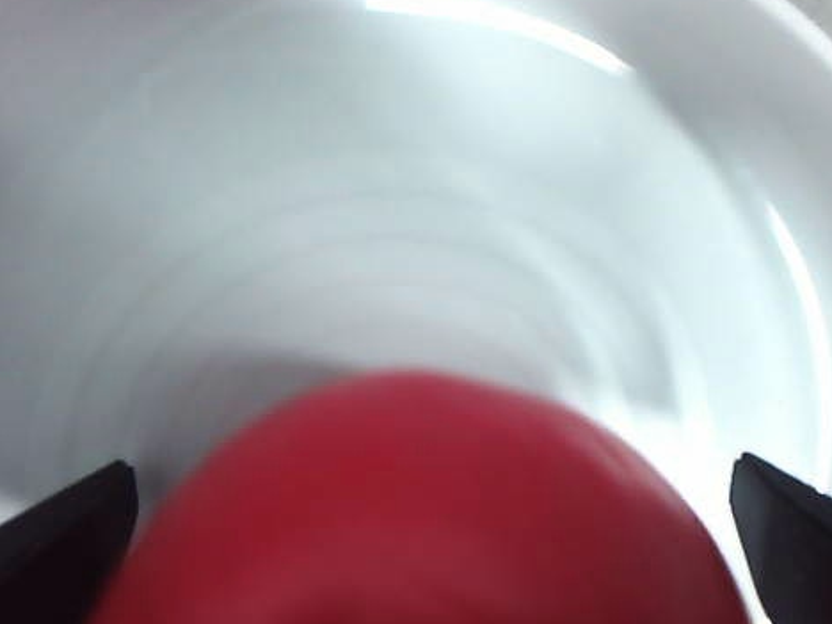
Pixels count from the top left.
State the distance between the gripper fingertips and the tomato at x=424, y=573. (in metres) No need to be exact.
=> 0.03 metres.
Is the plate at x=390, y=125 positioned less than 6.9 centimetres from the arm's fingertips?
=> Yes.
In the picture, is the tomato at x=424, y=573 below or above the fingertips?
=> Below.
